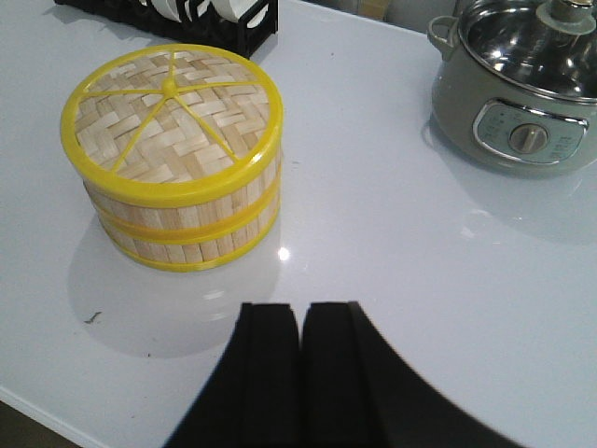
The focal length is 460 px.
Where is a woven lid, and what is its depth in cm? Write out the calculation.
Position in the image: (173, 125)
Endpoints: (62, 125), (281, 125)
Apparent span = 281 - 62 = 219 px
Actual span ≈ 21.3 cm
Depth = focal length × actual span / apparent span = 460 × 21.3 / 219 = 44.7 cm
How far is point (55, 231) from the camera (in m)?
0.539
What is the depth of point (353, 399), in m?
0.085
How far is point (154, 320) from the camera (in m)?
0.480
